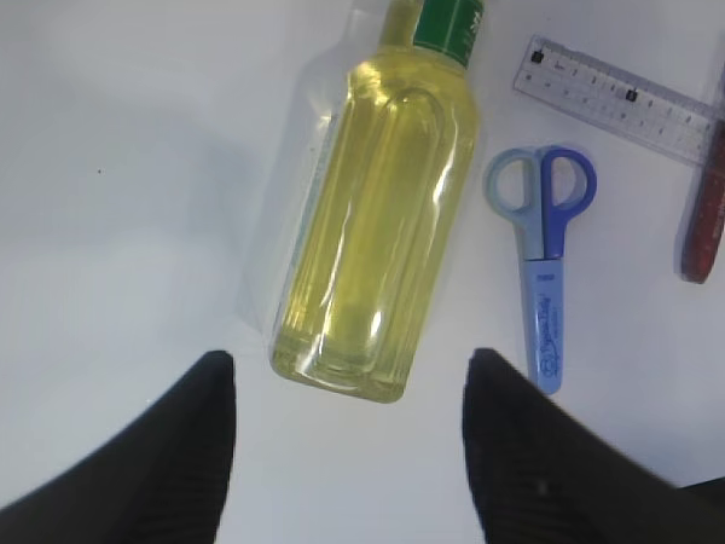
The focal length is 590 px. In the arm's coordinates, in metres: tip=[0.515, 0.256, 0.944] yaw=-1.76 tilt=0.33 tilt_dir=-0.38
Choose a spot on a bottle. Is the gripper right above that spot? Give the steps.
Bottle: at (353, 313)
Going straight down, the gripper lands at: (326, 301)
Offset right in the picture ≈ 0.010 m
Offset up in the picture ≈ -0.005 m
Picture right, in the arm's axes = (cos(yaw), sin(yaw)) = (cos(-1.76), sin(-1.76)) = (-0.188, -0.982)
Picture up, in the arm's axes = (-sin(yaw), cos(yaw)) = (0.982, -0.188)
Move = offset right · picture right + offset up · picture up = 0.010 · (-0.188, -0.982) + (-0.005) · (0.982, -0.188) = (-0.007, -0.009) m
Target = tip + move = (0.515, 0.256) + (-0.007, -0.009) = (0.508, 0.247) m
Distance to move = √((-0.007)² + (-0.009)²) = 0.011 m
Lined up (within 0.02 m)? 0.011 < 0.02, so yes
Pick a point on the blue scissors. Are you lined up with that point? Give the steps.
Blue scissors: at (540, 220)
Going straight down, the gripper lands at: (326, 301)
Offset right in the picture ≈ 0.108 m
Offset up in the picture ≈ 0.033 m
Picture right, in the arm's axes = (cos(yaw), sin(yaw)) = (cos(-1.76), sin(-1.76)) = (-0.188, -0.982)
Picture up, in the arm's axes = (-sin(yaw), cos(yaw)) = (0.982, -0.188)
Move = offset right · picture right + offset up · picture up = 0.108 · (-0.188, -0.982) + 0.033 · (0.982, -0.188) = (0.012, -0.112) m
Target = tip + move = (0.515, 0.256) + (0.012, -0.112) = (0.527, 0.144) m
Distance to move = √(0.012² + (-0.112)²) = 0.113 m
Lined up (within 0.02 m)? 0.113 ≥ 0.02, so no
